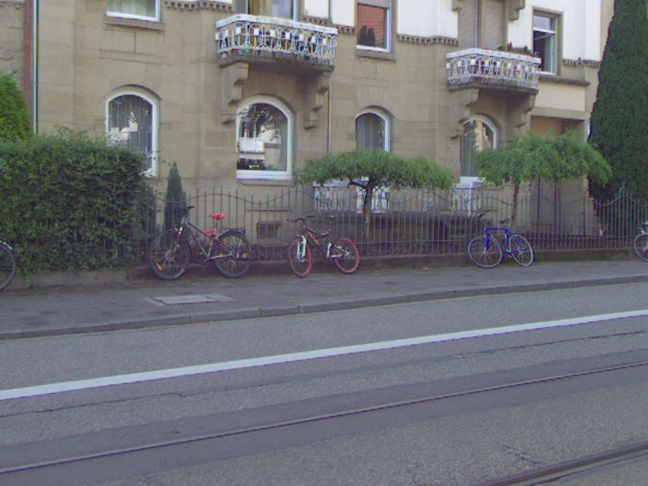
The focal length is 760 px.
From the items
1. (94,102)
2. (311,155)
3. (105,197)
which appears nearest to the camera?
(105,197)

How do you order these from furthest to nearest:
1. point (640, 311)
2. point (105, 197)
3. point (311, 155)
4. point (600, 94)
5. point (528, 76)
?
point (528, 76) > point (600, 94) > point (311, 155) > point (105, 197) > point (640, 311)

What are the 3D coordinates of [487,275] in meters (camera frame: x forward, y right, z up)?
(13.11, 2.67, -0.50)

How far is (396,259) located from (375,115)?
919 centimetres

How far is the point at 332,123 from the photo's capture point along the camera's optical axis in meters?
21.0

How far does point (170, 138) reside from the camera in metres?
18.1

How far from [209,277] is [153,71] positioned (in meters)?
7.88

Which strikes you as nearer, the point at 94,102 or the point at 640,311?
the point at 640,311

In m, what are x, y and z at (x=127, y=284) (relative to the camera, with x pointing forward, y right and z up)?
(10.71, -2.84, -0.58)

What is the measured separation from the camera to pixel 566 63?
2682 centimetres

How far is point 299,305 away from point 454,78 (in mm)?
14206

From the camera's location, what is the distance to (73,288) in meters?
10.3

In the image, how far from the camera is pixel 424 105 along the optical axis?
22759 millimetres

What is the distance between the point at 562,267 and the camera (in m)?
15.0

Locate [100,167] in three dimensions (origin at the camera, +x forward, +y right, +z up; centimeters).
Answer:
(1079, -329, 106)

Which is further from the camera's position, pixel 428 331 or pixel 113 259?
pixel 113 259

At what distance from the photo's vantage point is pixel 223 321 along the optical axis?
28.5ft

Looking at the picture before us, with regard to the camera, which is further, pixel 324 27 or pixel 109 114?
pixel 324 27

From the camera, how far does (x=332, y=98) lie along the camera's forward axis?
21.0 m

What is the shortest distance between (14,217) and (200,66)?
28.7 ft

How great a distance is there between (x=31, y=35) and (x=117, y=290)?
27.2 ft

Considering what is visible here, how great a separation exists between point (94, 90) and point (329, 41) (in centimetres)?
609

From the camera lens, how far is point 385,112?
22335mm
